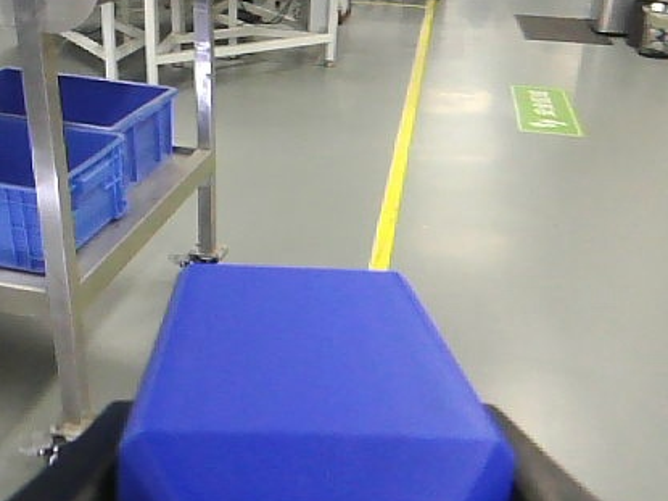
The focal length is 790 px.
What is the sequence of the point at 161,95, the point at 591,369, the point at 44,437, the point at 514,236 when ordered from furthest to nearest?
the point at 514,236 → the point at 591,369 → the point at 161,95 → the point at 44,437

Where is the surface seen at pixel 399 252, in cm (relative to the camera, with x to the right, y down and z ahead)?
(20.0, 0.5, 240.7)

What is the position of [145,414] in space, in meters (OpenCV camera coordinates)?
(-0.022, 0.019, 0.092)

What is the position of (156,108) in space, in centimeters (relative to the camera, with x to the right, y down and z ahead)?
(-38.2, -30.7, 172.2)

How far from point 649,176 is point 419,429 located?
322.6 centimetres

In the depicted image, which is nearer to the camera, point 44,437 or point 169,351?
point 169,351

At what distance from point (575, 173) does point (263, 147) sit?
3.905 ft

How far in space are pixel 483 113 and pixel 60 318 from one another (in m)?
2.678

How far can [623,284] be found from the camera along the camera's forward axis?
7.631ft

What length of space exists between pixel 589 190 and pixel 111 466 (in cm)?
299.1

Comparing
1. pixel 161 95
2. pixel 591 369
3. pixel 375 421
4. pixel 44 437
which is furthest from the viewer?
pixel 591 369

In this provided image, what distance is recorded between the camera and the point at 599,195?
2895mm

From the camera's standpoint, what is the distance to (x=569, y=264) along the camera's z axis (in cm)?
241.3

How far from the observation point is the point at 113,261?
1446mm

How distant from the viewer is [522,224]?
263.8cm

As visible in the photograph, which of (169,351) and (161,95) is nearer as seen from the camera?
(169,351)

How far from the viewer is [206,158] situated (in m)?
1.893

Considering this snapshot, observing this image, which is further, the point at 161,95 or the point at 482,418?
the point at 161,95

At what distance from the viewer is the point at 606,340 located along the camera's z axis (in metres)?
2.062

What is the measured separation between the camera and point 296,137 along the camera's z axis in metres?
3.215

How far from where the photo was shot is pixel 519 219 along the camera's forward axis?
2.674 m

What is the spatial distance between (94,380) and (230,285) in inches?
67.43

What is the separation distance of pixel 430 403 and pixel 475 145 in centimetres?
323.7
